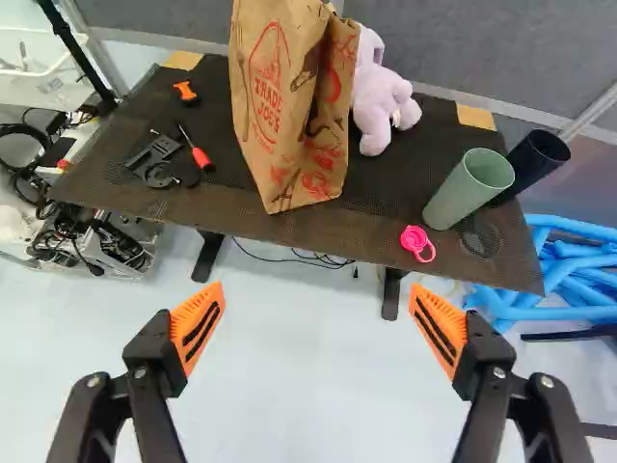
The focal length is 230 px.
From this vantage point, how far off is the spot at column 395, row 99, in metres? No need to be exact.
0.54 metres
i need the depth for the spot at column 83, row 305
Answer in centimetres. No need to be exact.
98 centimetres
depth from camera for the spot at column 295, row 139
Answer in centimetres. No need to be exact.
34 centimetres
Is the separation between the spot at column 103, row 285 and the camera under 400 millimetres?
No
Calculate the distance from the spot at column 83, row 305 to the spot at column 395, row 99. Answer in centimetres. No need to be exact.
142 centimetres
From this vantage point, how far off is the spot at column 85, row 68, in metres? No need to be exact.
0.59 metres
